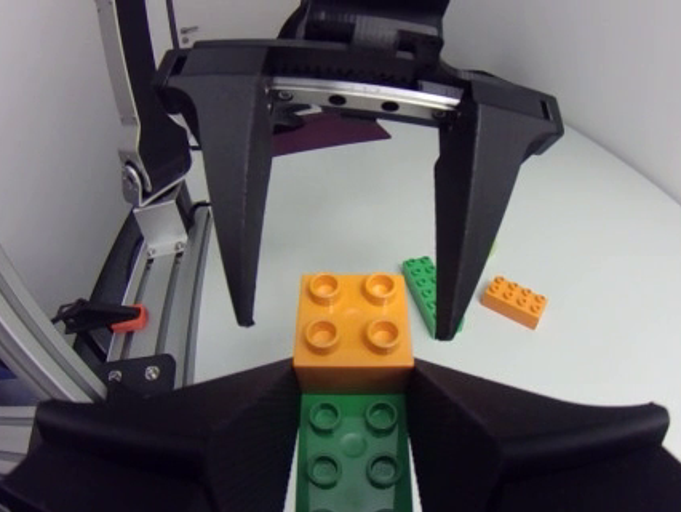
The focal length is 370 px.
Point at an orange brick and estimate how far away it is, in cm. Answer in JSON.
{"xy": [352, 336], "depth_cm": 10.1}
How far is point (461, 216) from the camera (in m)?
0.11
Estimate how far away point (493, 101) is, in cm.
10.9
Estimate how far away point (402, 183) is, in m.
0.57
